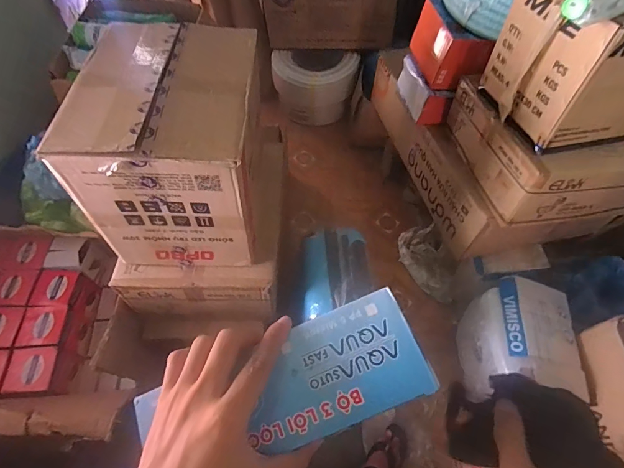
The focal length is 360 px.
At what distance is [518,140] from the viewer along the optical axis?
93.6 centimetres

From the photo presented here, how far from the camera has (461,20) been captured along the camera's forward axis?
42.58 inches

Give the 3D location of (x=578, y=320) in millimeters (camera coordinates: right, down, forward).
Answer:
(945, 305, 1288)

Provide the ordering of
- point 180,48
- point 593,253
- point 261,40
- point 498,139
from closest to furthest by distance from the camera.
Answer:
point 180,48 < point 498,139 < point 593,253 < point 261,40

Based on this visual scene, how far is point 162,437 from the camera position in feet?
0.783

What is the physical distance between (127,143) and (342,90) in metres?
1.564

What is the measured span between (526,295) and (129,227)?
1.192 meters

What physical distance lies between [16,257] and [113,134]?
3.049 feet

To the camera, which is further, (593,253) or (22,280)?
(593,253)

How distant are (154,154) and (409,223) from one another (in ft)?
4.755

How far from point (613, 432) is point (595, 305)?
0.405 metres

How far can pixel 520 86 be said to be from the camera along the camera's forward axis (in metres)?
0.895

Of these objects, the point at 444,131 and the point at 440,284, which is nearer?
the point at 444,131

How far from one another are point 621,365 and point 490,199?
22.76 inches

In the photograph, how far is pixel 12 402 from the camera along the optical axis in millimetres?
955

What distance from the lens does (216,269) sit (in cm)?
90.7

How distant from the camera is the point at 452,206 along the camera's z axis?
1.220 m

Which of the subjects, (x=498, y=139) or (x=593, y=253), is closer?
(x=498, y=139)

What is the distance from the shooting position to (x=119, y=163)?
0.610 m

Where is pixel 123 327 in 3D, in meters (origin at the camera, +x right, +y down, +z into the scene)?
(-0.513, 0.254, 0.989)

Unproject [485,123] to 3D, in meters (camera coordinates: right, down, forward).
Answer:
(0.495, -0.315, 1.040)

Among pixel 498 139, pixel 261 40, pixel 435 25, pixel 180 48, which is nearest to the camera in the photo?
pixel 180 48

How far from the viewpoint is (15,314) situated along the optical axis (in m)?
1.125
